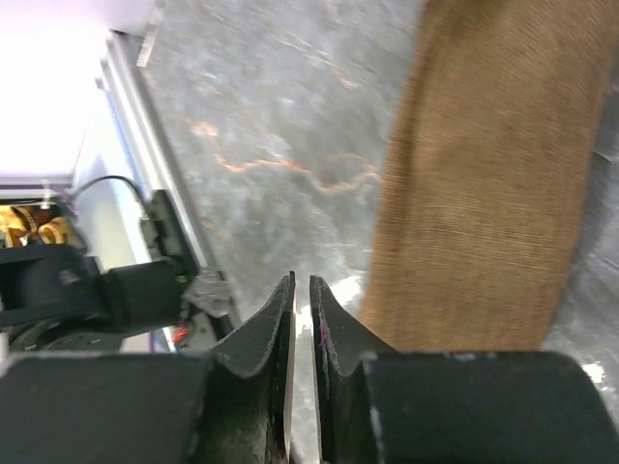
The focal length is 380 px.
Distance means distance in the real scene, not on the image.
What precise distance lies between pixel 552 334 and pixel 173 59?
363mm

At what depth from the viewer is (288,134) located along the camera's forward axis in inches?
9.93

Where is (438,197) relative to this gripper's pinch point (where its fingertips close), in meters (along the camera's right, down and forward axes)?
(0.063, -0.037, 0.027)

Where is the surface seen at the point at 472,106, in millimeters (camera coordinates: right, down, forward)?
(70, -54, 160)

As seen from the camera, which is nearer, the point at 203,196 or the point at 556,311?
the point at 556,311

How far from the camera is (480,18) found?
156 mm

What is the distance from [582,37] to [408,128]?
0.071 m

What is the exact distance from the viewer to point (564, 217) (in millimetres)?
143

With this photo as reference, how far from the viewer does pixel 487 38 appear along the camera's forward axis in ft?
0.505

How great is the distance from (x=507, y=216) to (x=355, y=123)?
0.319 ft

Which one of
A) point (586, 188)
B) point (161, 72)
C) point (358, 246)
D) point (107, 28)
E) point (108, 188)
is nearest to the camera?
point (586, 188)

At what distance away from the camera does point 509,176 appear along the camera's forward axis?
0.502ft

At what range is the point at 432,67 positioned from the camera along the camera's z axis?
0.171m

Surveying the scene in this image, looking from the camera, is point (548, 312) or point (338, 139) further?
point (338, 139)

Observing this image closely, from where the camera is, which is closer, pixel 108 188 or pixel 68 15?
pixel 68 15

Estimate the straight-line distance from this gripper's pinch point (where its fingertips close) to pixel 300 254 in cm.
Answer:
10.7

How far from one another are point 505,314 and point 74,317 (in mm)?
269

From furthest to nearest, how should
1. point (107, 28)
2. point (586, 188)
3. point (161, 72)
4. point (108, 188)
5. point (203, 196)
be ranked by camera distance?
point (108, 188) → point (107, 28) → point (161, 72) → point (203, 196) → point (586, 188)

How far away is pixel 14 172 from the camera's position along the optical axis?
1.839ft

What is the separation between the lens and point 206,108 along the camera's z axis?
0.319m

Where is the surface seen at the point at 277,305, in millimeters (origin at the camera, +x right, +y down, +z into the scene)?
(-9, 22, 112)

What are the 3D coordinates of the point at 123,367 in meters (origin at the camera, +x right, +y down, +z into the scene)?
(-0.016, 0.012, 0.033)

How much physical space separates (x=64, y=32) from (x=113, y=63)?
5.5 centimetres

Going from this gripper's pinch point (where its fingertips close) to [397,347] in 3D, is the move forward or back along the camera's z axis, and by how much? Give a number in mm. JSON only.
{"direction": "back", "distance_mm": 68}

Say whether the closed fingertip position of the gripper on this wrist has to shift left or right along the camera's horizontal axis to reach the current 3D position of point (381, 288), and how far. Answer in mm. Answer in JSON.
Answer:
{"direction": "right", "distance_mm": 41}

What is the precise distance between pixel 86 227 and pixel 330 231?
49.9cm

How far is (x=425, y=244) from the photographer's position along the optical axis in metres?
0.184
